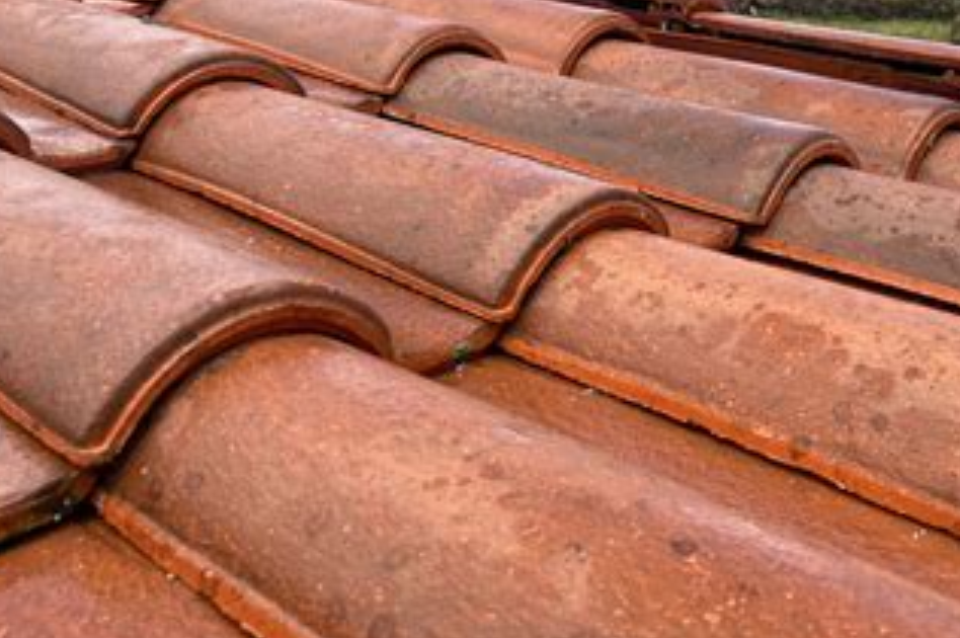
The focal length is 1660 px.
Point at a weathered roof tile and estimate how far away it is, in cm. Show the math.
Position in the image: (390, 202)
Edges: (147, 135), (657, 226)
Size in pixels = √((657 − 147)² + (226 − 135)²) = 518 px
Physical size ≈ 25.9 cm
Depth = focal length × physical size ÷ size in pixels = 1660 × 25.9 ÷ 518 = 83.0 cm
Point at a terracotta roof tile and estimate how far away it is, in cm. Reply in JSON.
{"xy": [958, 420], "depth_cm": 80.7}
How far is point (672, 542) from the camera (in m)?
0.793
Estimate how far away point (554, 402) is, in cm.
81.5
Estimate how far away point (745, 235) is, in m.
0.837
